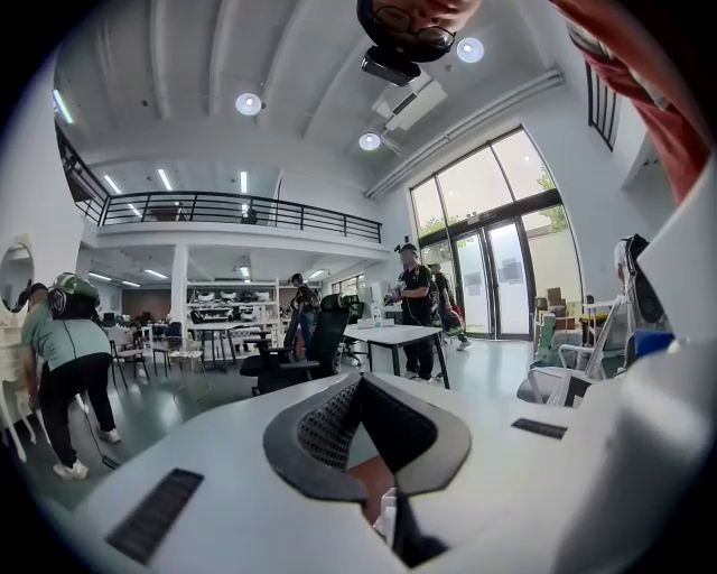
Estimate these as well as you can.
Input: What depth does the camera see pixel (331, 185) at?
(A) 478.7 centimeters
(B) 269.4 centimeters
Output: (A) 478.7 centimeters
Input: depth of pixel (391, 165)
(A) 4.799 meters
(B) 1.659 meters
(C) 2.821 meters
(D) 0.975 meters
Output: (A) 4.799 meters
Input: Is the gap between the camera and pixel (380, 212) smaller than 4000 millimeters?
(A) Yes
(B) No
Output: (B) No
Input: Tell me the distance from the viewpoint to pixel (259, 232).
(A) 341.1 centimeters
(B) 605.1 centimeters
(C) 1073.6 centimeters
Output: (A) 341.1 centimeters
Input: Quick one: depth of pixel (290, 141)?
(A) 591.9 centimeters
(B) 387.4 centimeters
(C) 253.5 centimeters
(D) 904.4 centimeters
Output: (B) 387.4 centimeters
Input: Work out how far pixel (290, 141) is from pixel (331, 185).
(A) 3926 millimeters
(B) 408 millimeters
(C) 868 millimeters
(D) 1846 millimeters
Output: (D) 1846 millimeters
